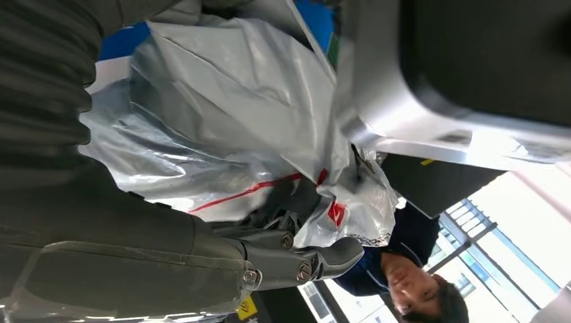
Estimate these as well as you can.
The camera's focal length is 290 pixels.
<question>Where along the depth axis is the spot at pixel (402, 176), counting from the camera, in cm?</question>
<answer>79.3 centimetres</answer>
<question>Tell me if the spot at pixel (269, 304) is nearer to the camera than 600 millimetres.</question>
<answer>yes</answer>
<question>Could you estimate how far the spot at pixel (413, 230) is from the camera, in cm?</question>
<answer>118.0 centimetres</answer>
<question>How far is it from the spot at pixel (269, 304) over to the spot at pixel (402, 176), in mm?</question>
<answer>555 millimetres</answer>
